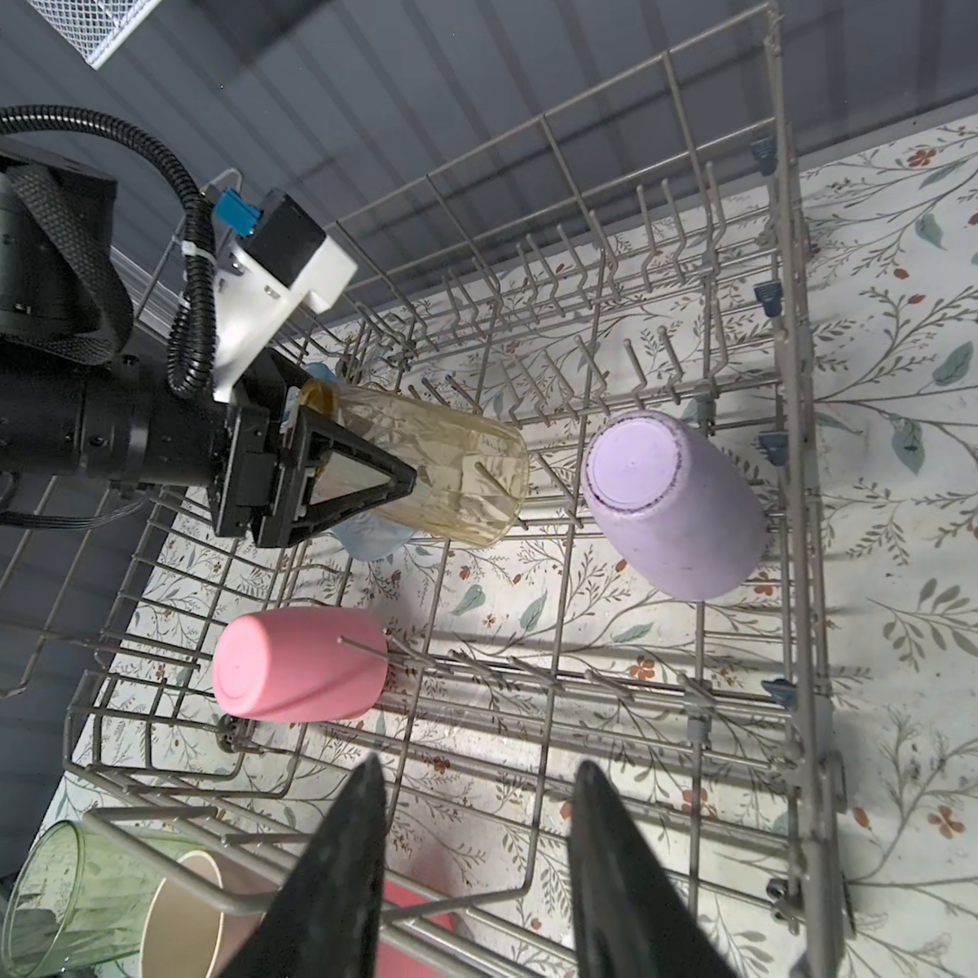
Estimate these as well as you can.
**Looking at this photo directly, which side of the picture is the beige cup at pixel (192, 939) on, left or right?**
left

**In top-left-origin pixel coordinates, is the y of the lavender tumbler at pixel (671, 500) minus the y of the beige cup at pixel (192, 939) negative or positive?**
negative

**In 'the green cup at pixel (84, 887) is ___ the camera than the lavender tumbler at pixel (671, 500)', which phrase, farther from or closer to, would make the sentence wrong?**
closer to

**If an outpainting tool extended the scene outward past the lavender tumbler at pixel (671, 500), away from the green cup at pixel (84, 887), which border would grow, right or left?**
right

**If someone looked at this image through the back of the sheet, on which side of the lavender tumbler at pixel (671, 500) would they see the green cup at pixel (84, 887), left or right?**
right

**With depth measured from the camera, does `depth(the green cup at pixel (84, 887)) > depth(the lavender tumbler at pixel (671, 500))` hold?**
yes

